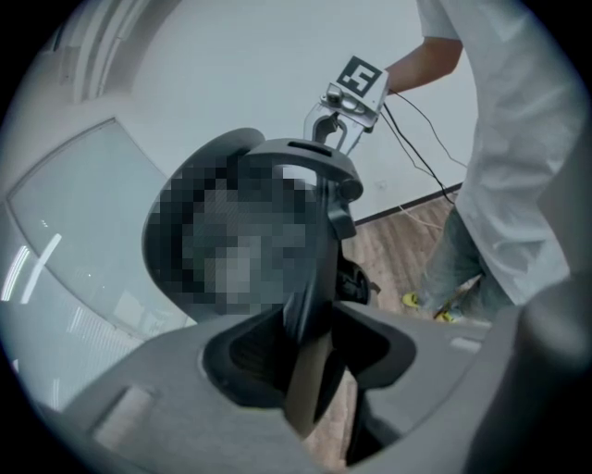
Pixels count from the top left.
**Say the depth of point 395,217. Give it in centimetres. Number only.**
113

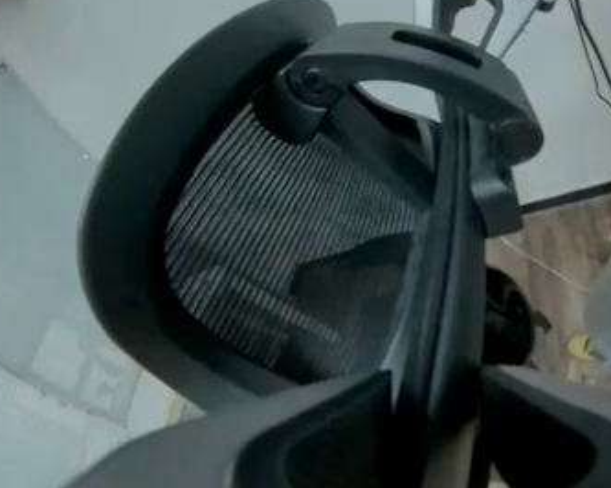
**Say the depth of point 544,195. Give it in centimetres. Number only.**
87

